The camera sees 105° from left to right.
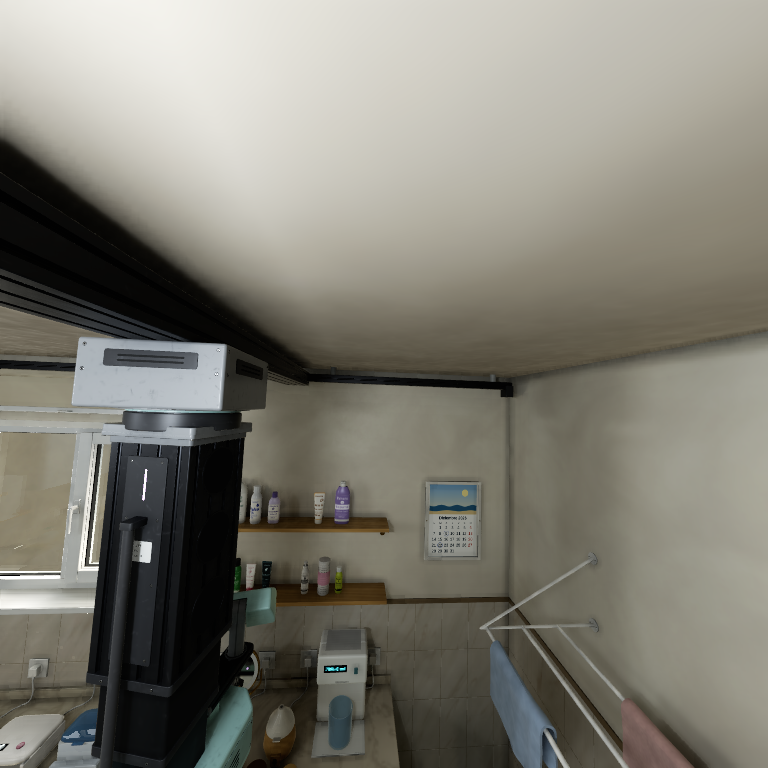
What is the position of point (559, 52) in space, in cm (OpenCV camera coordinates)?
(9.4, -17.7, 15.6)

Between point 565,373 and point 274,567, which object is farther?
point 274,567

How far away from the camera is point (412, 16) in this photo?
0.144 meters

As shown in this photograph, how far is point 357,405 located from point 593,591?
1246mm

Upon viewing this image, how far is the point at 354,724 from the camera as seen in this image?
131.9cm

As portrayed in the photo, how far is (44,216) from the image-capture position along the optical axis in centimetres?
24.6

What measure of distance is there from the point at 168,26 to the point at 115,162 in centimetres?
14.1

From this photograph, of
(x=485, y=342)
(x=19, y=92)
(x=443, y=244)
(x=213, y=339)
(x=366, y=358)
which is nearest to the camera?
(x=19, y=92)

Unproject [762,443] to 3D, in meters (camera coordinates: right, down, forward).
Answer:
(0.823, 0.129, 0.634)

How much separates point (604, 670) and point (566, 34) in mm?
1585

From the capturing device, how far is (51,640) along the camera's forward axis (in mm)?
1423

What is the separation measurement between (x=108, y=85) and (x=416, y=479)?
165.4cm

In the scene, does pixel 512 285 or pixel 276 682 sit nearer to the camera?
pixel 512 285

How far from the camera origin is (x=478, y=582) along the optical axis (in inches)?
63.68

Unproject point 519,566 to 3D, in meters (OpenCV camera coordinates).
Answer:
(0.713, 0.960, 1.536)

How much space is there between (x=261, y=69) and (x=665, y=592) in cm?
132.1

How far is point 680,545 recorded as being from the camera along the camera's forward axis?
2.575ft

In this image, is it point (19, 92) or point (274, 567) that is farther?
point (274, 567)

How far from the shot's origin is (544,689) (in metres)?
1.300

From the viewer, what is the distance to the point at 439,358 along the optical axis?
113.7cm

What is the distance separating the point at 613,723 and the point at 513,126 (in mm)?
1639

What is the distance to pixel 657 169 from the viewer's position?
0.748ft

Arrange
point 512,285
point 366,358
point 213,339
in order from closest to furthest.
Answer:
point 512,285, point 213,339, point 366,358
